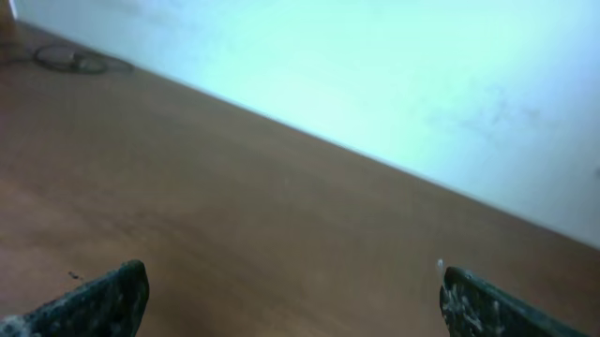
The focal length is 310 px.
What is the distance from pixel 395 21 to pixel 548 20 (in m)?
0.225

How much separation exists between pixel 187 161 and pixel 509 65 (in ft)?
1.804

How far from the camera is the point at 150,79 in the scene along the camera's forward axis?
28.04 inches

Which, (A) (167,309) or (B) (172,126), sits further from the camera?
(B) (172,126)

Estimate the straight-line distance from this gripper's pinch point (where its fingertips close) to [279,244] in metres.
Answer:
0.303

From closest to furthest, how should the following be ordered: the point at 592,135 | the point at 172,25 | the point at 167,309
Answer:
the point at 167,309 → the point at 592,135 → the point at 172,25

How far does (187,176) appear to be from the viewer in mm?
457

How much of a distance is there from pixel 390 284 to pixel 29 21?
110.3cm

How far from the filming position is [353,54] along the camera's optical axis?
0.575 metres

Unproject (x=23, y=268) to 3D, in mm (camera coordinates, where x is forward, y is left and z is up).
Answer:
(290, 263, -96)

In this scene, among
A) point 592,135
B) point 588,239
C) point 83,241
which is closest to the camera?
point 83,241

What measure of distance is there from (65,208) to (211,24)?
469mm

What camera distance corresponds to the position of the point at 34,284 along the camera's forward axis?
28.0cm

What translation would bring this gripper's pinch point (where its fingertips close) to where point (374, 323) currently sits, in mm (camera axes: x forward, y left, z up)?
(235, -84, -135)

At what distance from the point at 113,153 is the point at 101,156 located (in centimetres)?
1.7

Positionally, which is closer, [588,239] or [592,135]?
[592,135]

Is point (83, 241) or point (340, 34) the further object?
point (340, 34)

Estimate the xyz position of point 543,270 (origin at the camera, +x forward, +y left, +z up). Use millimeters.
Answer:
(475, -388, -161)

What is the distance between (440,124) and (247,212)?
40.1 cm

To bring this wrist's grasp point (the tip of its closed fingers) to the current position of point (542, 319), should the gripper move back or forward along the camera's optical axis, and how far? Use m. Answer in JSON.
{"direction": "back", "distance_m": 0.033}

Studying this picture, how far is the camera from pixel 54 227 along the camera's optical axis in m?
0.332

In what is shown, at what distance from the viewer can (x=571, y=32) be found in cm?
45.5

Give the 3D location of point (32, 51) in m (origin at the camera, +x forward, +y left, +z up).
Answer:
(0.684, 0.601, 0.266)

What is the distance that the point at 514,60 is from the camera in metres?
0.493

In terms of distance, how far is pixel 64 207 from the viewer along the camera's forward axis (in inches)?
14.07

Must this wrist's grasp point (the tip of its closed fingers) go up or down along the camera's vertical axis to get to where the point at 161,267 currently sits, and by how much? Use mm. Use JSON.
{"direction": "down", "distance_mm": 72}

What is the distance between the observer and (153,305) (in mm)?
290
